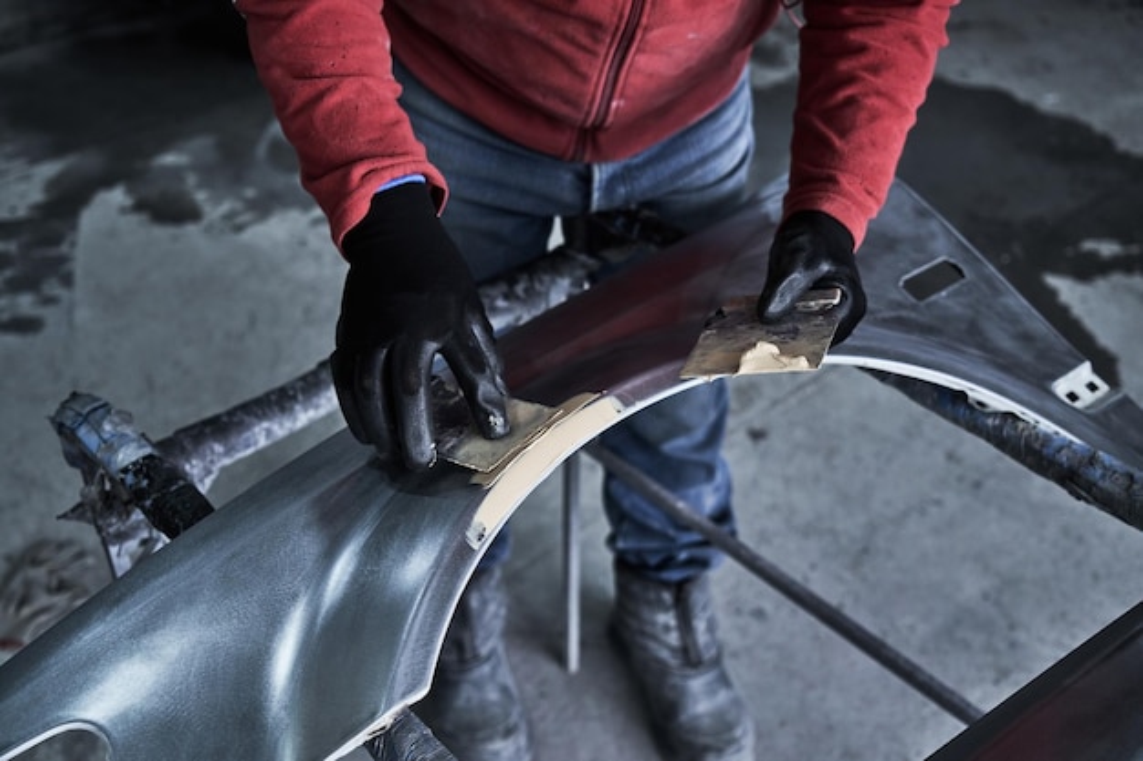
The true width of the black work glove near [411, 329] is 0.12 m.
